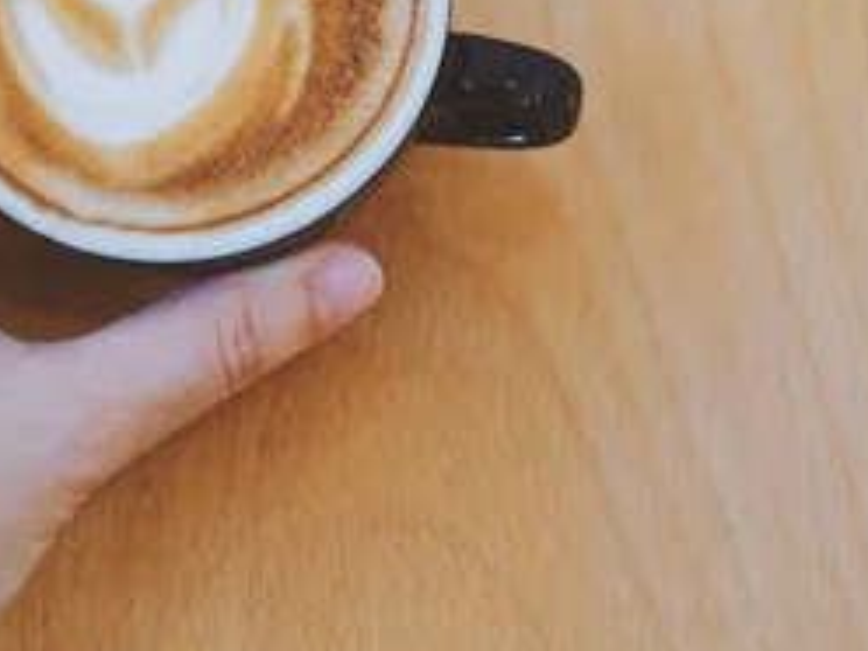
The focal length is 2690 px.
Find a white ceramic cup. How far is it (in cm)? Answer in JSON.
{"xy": [425, 85], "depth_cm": 45.6}
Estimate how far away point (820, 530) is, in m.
0.474
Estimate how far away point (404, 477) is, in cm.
47.9
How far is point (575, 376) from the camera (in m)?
0.485
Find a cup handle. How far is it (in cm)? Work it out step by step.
Position in the image: (502, 96)
Edges: (428, 99), (582, 92)
Span in the image = sqrt((582 - 428)**2 + (99 - 92)**2) = 154 px
Real span ~ 2.7 cm
Depth = focal length * real span / span in the image = 2690 * 2.7 / 154 = 47.2 cm
